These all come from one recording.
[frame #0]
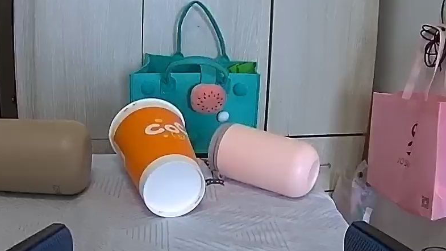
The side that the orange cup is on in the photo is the left.
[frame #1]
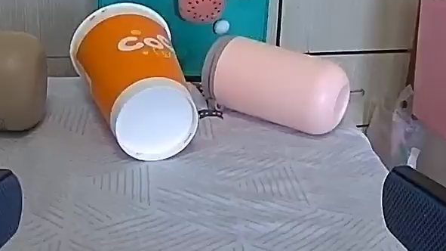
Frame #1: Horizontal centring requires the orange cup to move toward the right.
